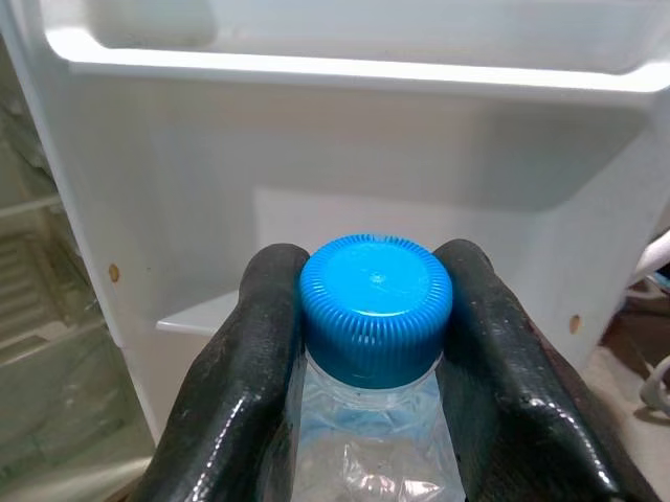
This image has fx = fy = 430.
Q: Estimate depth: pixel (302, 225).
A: Around 35.7 centimetres.
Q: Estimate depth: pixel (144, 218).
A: Around 33.7 centimetres.
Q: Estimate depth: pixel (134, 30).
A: Around 28.2 centimetres.
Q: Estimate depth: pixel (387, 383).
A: Around 7.9 centimetres.
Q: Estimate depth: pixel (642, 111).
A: Around 21.1 centimetres.
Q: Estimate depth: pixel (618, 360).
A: Around 116.0 centimetres.
